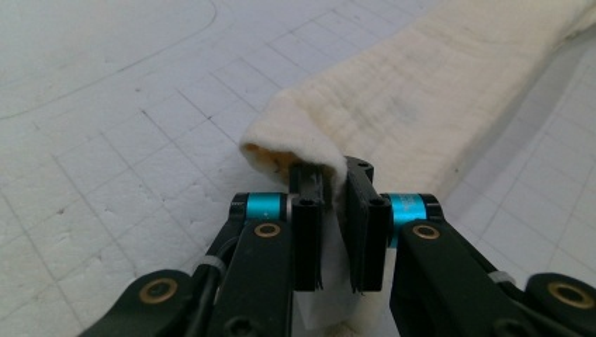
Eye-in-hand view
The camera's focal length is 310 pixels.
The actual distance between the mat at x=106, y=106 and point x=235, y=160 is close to 7 cm.
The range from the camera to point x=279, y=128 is 10 cm.
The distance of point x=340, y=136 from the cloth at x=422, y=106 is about 5 cm.
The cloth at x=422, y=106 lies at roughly 14 cm from the camera.
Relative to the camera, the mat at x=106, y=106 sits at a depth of 14 cm.
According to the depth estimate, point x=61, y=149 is 13 cm from the camera.
